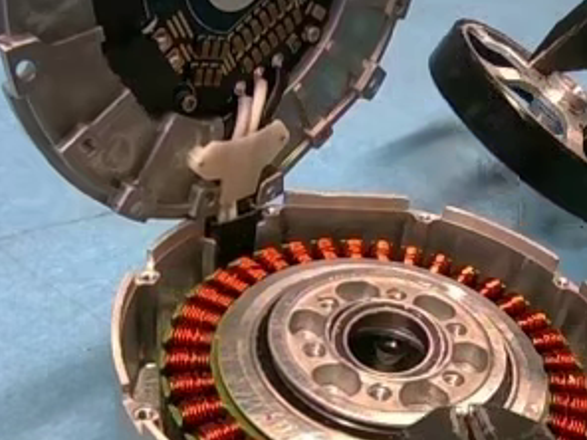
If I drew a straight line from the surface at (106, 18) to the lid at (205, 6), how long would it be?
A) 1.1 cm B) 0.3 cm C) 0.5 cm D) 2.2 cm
D)
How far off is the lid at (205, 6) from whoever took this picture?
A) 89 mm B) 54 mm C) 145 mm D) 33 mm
C)
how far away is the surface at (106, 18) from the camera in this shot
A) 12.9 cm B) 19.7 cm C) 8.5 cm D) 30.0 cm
A)
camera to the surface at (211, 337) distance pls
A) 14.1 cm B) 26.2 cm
A)
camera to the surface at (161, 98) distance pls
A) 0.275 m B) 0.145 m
B)
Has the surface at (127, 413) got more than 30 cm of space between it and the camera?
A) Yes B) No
B)
